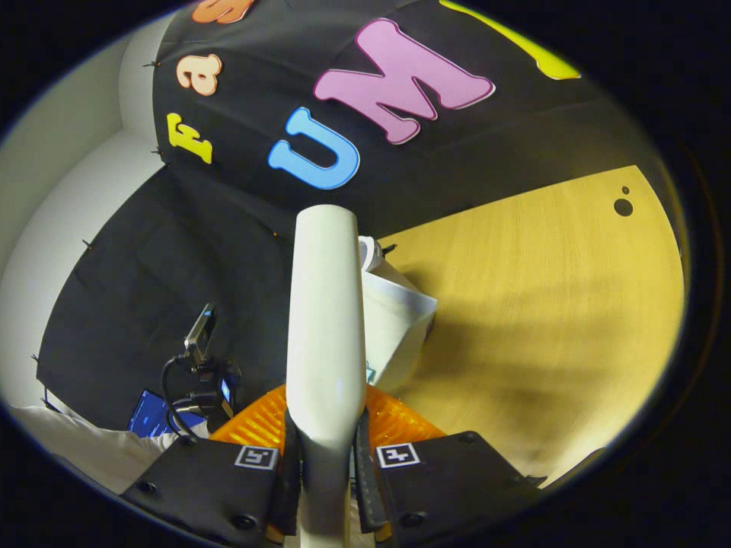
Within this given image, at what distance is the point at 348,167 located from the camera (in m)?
1.029

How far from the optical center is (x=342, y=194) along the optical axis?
121.1 cm

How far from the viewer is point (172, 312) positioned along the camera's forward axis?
1.358 metres

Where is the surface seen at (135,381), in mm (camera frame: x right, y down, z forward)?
(-1716, 963, 1070)

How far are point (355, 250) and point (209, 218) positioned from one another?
1983 mm

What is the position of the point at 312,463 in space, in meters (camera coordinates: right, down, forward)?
(-0.019, 0.100, 0.080)

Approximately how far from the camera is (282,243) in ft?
6.147

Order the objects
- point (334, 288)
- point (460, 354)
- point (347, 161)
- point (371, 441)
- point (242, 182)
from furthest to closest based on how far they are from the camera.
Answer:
point (242, 182) > point (347, 161) > point (460, 354) > point (334, 288) > point (371, 441)

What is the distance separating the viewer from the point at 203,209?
62.84 inches

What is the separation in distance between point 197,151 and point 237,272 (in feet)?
3.619

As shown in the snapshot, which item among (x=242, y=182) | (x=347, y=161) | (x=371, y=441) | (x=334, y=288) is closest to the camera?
(x=371, y=441)

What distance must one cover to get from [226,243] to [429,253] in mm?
1503

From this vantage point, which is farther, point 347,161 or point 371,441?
point 347,161

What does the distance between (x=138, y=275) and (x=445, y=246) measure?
6.601 feet

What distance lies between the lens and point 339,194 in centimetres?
122.0

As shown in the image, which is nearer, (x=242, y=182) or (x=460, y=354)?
(x=460, y=354)

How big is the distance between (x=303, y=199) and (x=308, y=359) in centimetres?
143.7

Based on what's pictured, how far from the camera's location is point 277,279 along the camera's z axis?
1830 mm

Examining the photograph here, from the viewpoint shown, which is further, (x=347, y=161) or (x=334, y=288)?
(x=347, y=161)

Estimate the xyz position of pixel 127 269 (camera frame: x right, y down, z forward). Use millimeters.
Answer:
(-1742, -52, 1176)

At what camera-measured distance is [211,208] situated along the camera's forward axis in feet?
5.342

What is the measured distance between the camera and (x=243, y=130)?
3.156ft

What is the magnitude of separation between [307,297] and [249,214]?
6.413 ft
